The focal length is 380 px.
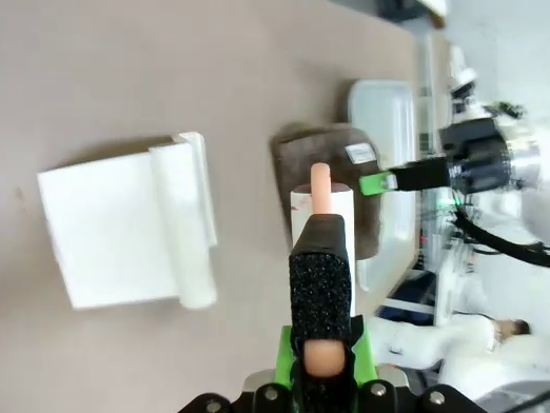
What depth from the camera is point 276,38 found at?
42.3cm

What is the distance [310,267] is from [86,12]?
26.1cm

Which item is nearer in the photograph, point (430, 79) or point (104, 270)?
point (104, 270)

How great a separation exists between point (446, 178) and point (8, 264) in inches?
16.00

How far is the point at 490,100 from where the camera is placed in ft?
9.582

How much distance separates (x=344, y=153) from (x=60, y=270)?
31.7cm

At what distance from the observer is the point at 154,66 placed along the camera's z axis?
0.976 ft

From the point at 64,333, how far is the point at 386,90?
666mm

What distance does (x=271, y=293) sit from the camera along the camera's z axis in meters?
0.461

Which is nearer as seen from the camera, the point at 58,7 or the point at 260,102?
the point at 58,7

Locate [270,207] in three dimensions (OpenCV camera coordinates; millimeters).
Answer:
(-6, 1, 443)

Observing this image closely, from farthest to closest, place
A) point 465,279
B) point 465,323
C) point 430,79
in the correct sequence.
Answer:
point 465,279 → point 430,79 → point 465,323

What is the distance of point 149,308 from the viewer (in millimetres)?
314

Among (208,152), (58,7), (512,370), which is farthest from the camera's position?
(512,370)

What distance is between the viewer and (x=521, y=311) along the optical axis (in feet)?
10.119

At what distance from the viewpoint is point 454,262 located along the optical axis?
2157 mm

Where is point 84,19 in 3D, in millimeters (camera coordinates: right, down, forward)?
(-143, -141, 239)

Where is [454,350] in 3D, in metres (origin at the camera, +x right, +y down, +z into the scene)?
(0.426, 0.340, 0.798)

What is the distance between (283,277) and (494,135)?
0.314 meters

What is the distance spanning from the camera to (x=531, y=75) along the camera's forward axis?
2601mm

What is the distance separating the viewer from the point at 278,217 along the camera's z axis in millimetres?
461

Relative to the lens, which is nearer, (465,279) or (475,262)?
(465,279)

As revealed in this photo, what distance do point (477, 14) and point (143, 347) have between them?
3.571 m
